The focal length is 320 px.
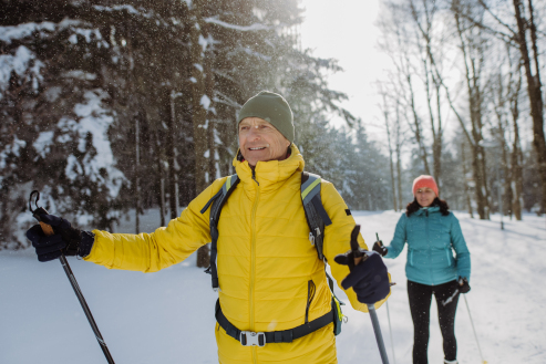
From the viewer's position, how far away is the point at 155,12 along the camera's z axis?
26.9 feet

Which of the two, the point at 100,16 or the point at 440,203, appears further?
the point at 100,16

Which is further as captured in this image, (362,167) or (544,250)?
(362,167)

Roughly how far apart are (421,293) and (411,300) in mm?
143

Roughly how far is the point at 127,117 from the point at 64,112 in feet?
4.94

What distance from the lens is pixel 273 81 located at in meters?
9.93

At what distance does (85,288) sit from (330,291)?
5.59m

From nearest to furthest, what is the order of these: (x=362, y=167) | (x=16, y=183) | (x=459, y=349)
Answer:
(x=459, y=349) < (x=16, y=183) < (x=362, y=167)

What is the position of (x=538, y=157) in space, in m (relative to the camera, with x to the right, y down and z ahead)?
(8.30, -0.76, 9.75)

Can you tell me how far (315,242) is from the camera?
1.64 m

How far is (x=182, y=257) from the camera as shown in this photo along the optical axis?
6.87 feet

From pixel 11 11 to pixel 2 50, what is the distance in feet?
3.22

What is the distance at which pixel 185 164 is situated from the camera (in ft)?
47.1

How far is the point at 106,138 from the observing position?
7.91 m

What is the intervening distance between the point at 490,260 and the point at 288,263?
9748mm

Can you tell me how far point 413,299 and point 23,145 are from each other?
7.71 meters

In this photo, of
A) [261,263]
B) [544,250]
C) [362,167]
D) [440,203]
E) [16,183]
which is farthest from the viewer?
[362,167]

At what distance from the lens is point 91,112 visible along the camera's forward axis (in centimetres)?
768

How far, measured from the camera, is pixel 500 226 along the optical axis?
14.3m

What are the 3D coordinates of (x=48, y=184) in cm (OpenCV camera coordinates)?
(-490, 5, 734)

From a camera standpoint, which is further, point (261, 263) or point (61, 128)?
point (61, 128)

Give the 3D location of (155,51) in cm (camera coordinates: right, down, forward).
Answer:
(-306, -343, 866)

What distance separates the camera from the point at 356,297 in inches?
63.5
